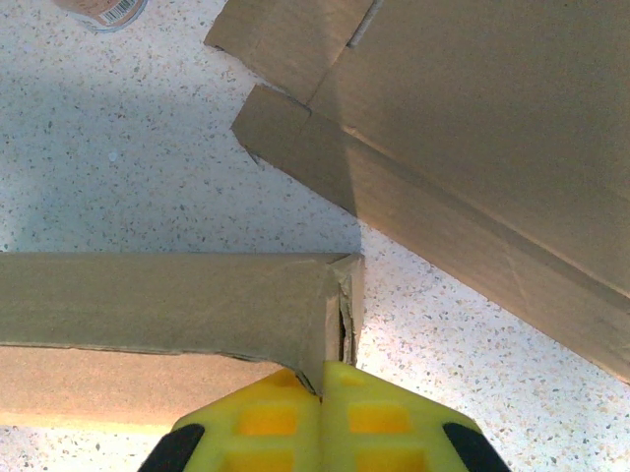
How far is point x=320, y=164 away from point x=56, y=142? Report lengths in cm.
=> 21.7 cm
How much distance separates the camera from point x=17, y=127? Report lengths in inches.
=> 12.4 in
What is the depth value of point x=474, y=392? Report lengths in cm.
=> 25.1 cm
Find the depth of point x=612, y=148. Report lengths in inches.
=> 9.6 in
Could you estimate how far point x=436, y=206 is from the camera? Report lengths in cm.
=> 25.7 cm
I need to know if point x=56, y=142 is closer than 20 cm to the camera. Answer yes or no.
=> no
